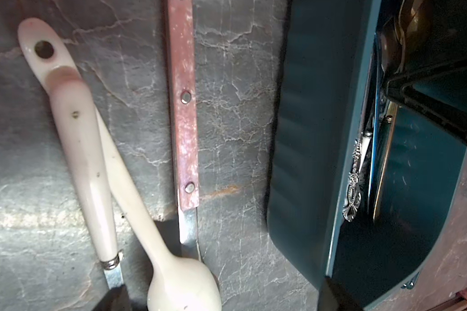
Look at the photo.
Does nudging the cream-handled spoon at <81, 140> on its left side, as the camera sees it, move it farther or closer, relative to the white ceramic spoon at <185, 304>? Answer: closer
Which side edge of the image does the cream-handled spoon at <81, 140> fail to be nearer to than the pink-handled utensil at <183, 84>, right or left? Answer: right
